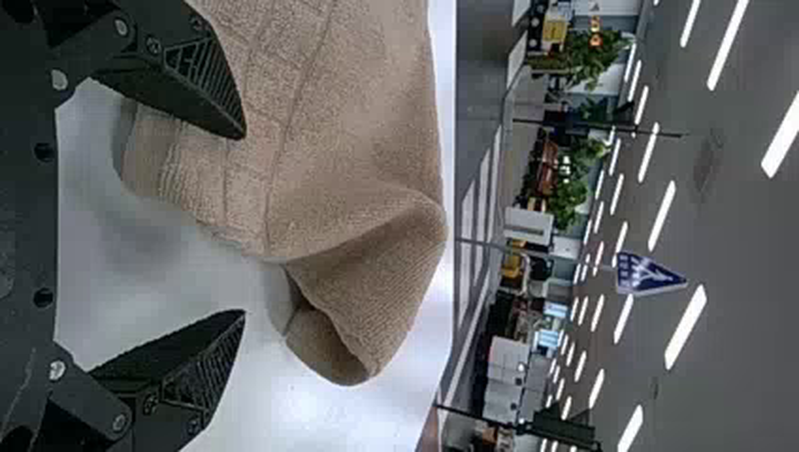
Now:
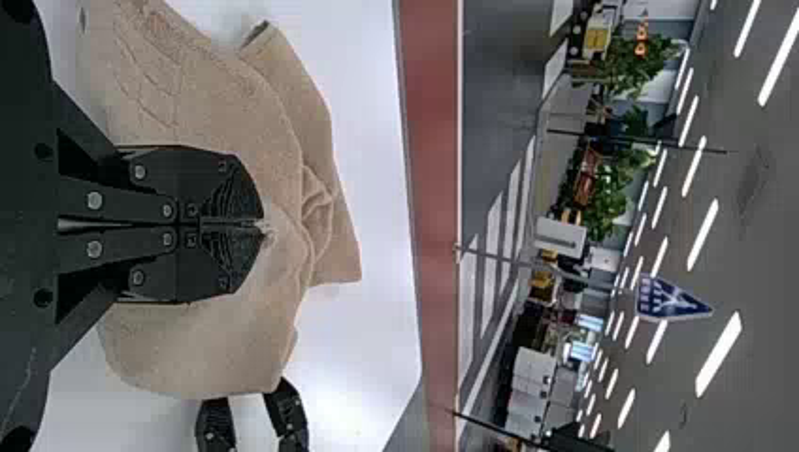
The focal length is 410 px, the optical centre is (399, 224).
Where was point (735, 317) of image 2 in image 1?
[700, 290]
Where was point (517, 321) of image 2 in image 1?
[489, 311]
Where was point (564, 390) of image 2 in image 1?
[537, 376]
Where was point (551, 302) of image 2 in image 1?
[521, 290]
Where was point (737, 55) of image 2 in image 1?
[684, 45]
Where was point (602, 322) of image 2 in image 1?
[566, 309]
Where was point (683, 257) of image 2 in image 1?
[643, 239]
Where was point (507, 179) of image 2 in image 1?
[478, 170]
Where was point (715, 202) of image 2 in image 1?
[671, 183]
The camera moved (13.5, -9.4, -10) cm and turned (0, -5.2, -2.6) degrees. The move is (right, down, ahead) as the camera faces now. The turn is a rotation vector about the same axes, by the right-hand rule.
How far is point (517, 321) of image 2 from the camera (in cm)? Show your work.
Match in image 1: (489, 311)
Lens distortion: small
Without the rotation = (489, 311) rotated by (0, 5.2, 2.6) degrees = (525, 318)
Disparity in x = 525 − 517 = 8 px, too small to triangulate
Depth ≈ 902.5 cm
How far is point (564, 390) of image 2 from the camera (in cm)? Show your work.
Match in image 1: (537, 376)
Lens distortion: small
Without the rotation = (537, 376) rotated by (0, 5.2, 2.6) degrees = (572, 389)
Disparity in x = 572 − 564 = 8 px, too small to triangulate
Depth ≈ 1055.5 cm
